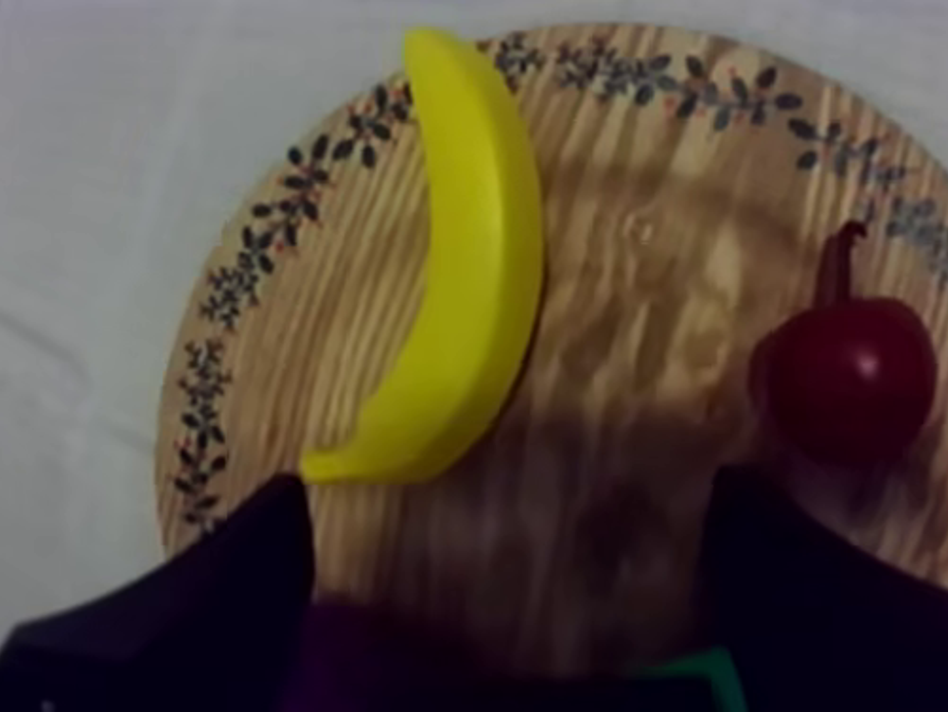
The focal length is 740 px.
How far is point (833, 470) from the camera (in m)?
0.214
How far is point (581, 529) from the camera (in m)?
0.238
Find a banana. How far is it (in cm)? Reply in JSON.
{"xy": [430, 409], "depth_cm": 22.9}
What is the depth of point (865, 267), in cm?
20.6
